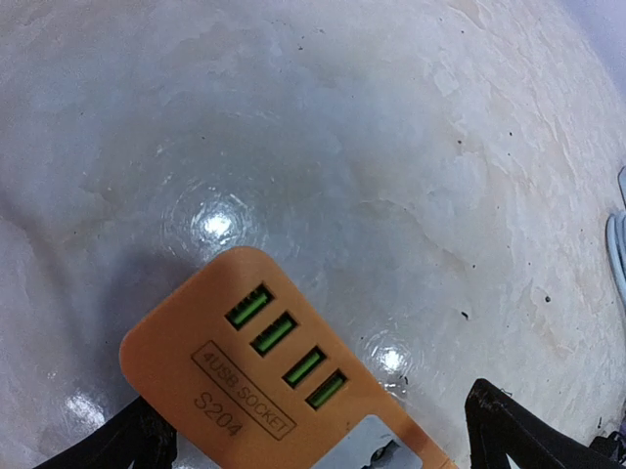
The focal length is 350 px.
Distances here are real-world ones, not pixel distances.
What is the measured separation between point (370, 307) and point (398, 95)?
9.3 cm

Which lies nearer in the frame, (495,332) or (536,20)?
(495,332)

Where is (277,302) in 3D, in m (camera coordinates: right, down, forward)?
(-0.009, 0.017, 0.084)

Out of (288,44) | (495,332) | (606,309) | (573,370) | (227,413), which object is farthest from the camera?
(606,309)

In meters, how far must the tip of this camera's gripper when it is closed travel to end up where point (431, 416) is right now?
0.071

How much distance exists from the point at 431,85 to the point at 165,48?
4.81 inches

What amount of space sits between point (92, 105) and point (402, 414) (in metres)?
0.147

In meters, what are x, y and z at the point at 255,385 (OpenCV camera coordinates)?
(-0.014, 0.037, 0.079)

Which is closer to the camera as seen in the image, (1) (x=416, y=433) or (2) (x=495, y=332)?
(1) (x=416, y=433)

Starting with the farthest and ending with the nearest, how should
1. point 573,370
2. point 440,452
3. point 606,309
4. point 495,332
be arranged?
point 606,309 > point 573,370 > point 495,332 > point 440,452

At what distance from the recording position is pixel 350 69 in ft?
0.450

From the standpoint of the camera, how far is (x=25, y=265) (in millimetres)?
88

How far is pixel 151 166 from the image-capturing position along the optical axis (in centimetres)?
10.7

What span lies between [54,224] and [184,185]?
4.8 centimetres

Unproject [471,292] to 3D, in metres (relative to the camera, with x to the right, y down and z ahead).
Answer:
(0.073, 0.026, 0.147)

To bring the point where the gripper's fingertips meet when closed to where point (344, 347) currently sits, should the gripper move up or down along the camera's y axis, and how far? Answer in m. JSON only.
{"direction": "up", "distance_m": 0.021}

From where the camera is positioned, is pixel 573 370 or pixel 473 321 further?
pixel 573 370

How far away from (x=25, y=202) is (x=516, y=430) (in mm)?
161

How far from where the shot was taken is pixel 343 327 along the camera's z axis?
124mm

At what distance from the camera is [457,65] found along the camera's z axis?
0.162 m

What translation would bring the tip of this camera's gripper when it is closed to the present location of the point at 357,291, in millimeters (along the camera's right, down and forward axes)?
(15, -30, 33)

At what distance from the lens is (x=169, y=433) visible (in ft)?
0.295

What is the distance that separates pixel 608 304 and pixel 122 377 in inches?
12.47

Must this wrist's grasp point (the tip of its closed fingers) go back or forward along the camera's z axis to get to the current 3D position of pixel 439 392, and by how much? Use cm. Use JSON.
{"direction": "forward", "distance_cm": 4.2}

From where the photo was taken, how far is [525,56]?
19.1 cm

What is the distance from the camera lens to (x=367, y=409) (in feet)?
0.291

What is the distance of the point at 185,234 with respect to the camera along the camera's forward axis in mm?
109
